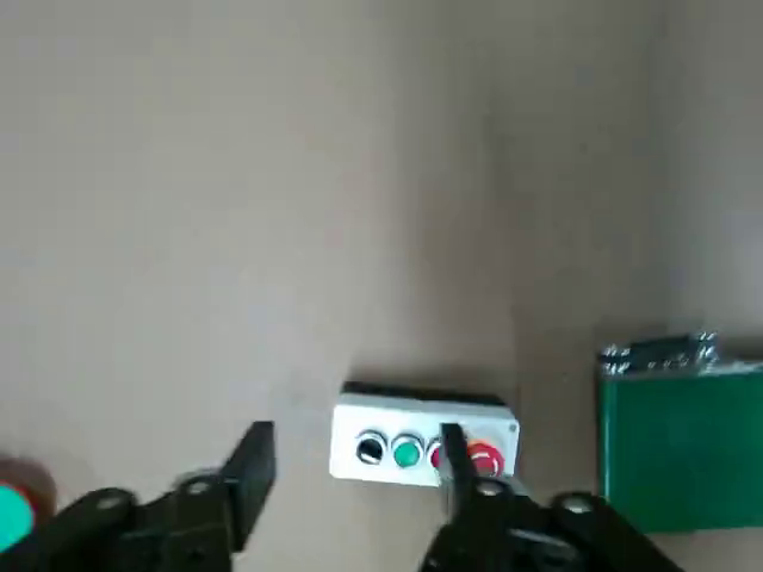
Is the gripper currently to the right of the control box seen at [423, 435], so that it must move left?
Answer:
no
Give the along-axis distance from the fingertip plane to the control box.
Answer:
25.3 centimetres or so.
